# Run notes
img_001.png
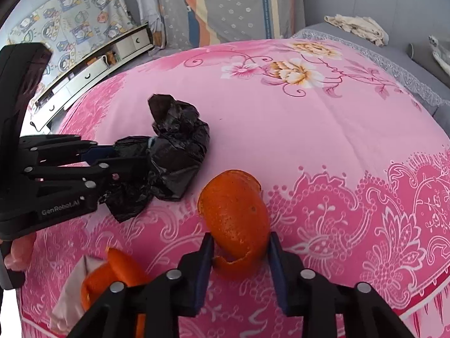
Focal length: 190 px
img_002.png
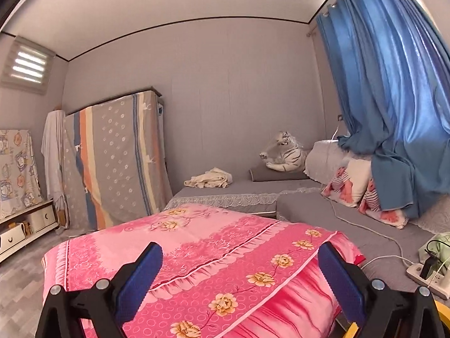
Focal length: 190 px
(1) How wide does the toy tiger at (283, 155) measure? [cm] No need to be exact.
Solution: 50
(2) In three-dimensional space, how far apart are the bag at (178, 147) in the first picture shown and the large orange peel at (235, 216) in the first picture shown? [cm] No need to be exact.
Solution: 7
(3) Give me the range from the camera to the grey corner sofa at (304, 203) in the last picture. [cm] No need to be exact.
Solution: 129
